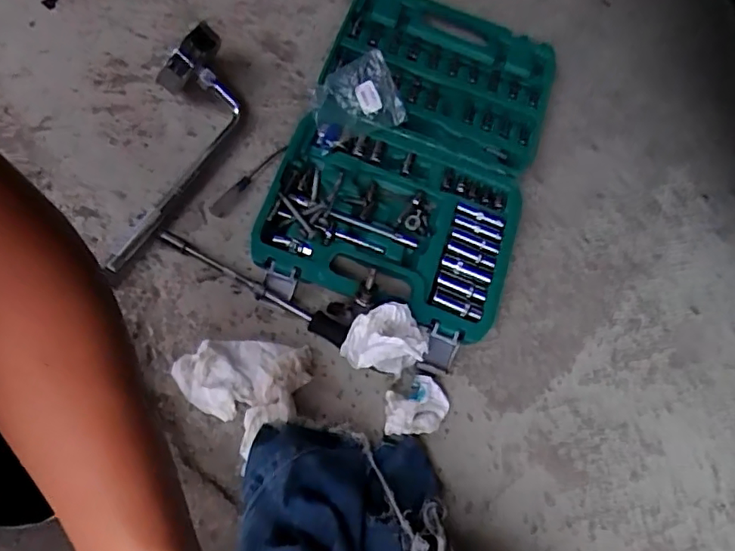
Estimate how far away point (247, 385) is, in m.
0.497
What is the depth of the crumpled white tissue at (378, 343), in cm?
50.3
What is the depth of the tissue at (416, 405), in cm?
51.3
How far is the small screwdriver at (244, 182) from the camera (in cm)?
58.9
